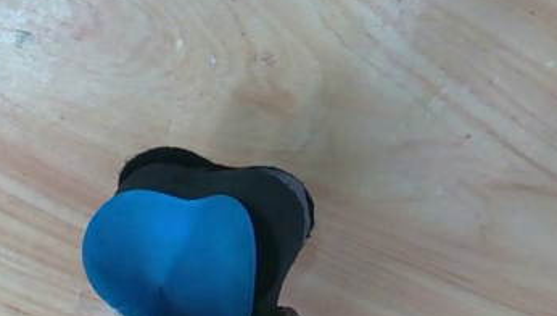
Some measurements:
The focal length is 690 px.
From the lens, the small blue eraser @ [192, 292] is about 4 inches away.
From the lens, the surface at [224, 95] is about 7 inches away.
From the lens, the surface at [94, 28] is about 6 inches away.
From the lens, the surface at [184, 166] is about 5 inches away.
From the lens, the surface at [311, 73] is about 7 inches away.
